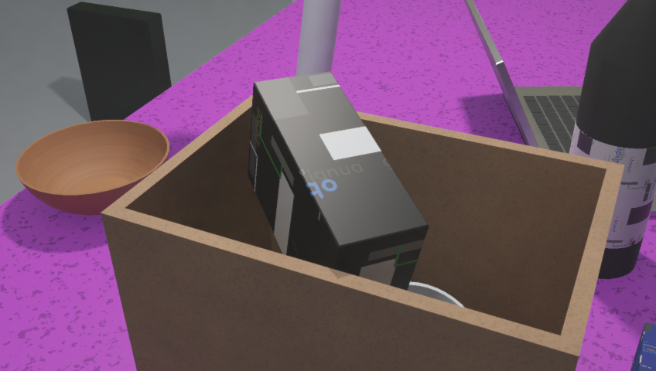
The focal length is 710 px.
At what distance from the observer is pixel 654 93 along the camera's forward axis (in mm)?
618

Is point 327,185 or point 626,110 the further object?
point 626,110

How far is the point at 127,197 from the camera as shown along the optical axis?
47.4cm

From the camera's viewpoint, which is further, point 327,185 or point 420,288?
point 420,288

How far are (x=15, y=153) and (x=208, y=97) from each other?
1.50 meters

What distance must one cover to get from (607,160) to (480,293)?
18.6 cm

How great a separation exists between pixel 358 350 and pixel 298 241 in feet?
0.29

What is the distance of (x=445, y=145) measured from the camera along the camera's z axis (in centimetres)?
54.3

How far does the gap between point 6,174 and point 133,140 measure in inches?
59.85

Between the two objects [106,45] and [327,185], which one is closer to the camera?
[327,185]

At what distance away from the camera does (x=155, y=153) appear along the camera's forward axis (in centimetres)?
89.6

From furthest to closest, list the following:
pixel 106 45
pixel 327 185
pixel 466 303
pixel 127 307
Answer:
pixel 106 45
pixel 466 303
pixel 127 307
pixel 327 185

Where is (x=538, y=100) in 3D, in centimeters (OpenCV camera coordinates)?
(31.3, -12.6, 105.5)

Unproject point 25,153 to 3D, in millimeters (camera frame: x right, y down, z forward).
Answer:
(-363, -39, 851)

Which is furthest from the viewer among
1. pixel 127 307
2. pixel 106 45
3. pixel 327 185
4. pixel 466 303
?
pixel 106 45

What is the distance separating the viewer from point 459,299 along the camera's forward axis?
61.5 centimetres

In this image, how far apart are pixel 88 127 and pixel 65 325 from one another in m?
0.32

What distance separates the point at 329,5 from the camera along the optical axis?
0.76 meters

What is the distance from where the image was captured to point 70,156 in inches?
35.59

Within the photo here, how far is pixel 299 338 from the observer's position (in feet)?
1.43

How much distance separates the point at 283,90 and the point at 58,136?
50.4 centimetres

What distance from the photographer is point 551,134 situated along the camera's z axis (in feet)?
3.17

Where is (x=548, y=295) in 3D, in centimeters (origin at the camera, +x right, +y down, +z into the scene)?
(17.8, 8.9, 57.1)
